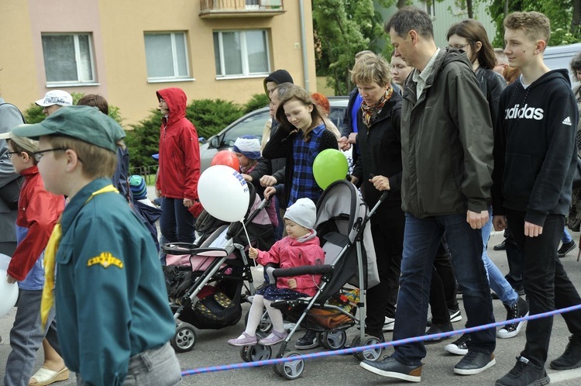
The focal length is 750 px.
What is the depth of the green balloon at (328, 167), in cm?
539.5
